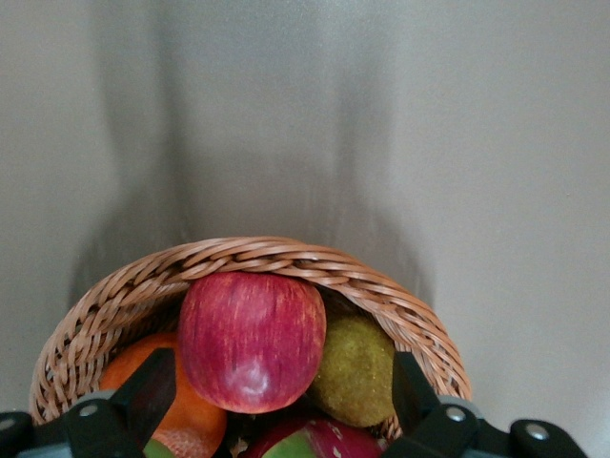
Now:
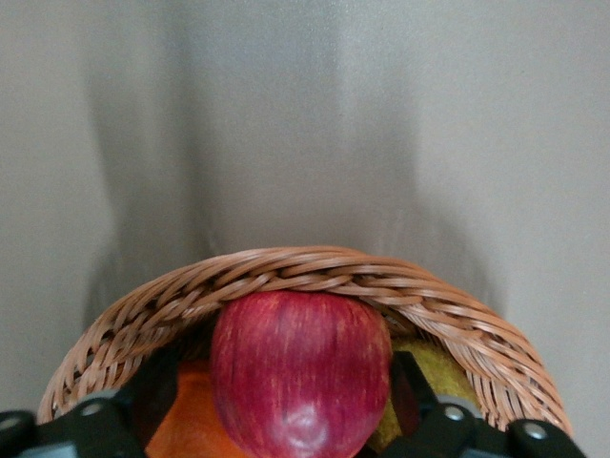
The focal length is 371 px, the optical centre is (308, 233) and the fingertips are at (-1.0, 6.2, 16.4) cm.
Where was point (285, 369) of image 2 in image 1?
[235, 331]
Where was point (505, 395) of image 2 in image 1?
[421, 359]
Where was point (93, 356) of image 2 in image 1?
[81, 326]
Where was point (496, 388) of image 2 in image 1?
[415, 354]
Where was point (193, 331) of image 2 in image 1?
[167, 307]
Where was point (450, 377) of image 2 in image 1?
[376, 344]
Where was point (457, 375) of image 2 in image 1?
[384, 343]
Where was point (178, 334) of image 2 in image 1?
[153, 309]
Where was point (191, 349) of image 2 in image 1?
[165, 324]
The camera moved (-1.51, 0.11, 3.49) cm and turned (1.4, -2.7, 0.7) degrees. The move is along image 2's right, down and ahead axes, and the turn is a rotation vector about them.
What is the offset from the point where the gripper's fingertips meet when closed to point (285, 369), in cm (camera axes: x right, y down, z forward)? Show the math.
Same point in image 1: (235, 331)
Lens distortion: small
Without the rotation = (235, 331) rotated by (-1.4, 2.7, -0.7) degrees = (254, 341)
Shift in x = 254 - 285 = -31 px
Pixels from centre = 254 - 308 = -54 px
Depth = (focal length * move right - pixels from centre * move ahead) / shift = (371 * (-1.51) - (-54) * 3.49) / (-31) = (-560.21 - (-188.46)) / (-31) = -371.75 / (-31) = 12.0 cm
Right of the camera = (x - centre x) * depth / focal length = (285 - 308) * 12.0 / 371 = -0.7 cm
Down from the camera = (y - centre y) * depth / focal length = (369 - 233) * 12.0 / 371 = 4.4 cm
From the fingertips = (right, down, depth) - fingertips = (-0.7, 4.4, 12.0) - (-1.0, 6.2, 16.4) = (0.3, -1.8, -4.4) cm
Is that point where the fingertips would close? no
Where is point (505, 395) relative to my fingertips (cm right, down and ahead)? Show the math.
Same point in image 1: (421, 359)
Lens distortion: small
Without the rotation = (421, 359) rotated by (-1.4, 2.7, -0.7) degrees = (443, 370)
Shift in x = 443 - 505 = -62 px
Pixels from centre = 443 - 308 = 135 px
Depth = (focal length * move right - pixels from centre * move ahead) / shift = (371 * (-1.51) - 135 * 3.49) / (-62) = (-560.21 - 471.15) / (-62) = -1031.36 / (-62) = 16.6 cm
Right of the camera ≈ 9.0 cm
Down from the camera ≈ 7.4 cm
From the fingertips = (right, down, depth) - fingertips = (9.0, 7.4, 16.6) - (-1.0, 6.2, 16.4) = (10.0, 1.2, 0.2) cm
Is that point where the fingertips would close? no
